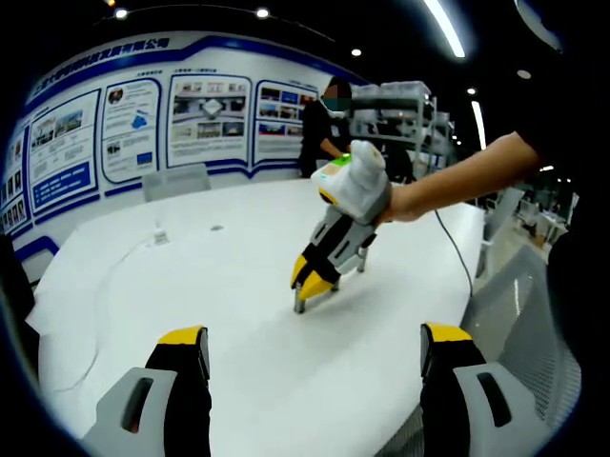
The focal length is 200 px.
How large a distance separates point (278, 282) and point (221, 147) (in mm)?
2098

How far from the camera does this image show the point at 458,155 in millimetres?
3533

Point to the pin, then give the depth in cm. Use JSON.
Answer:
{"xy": [300, 303], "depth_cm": 27.6}

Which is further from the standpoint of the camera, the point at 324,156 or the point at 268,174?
the point at 268,174

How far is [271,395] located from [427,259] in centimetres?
45.4

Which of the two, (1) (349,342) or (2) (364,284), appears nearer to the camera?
(1) (349,342)

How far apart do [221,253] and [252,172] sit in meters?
2.087

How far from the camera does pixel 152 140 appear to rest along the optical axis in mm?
1382

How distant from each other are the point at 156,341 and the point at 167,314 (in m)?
0.055

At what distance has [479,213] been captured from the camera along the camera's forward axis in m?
1.011

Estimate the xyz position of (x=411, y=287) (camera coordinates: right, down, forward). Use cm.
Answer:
(19.3, 10.4, 34.7)

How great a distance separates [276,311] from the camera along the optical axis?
0.283 metres

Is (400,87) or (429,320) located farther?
(400,87)

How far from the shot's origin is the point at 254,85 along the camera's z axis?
181.9 cm

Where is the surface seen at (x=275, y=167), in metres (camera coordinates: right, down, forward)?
(-0.455, -0.845, 2.465)

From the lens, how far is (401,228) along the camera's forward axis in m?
0.630

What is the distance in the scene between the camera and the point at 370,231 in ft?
0.722

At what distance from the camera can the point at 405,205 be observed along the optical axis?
0.737ft
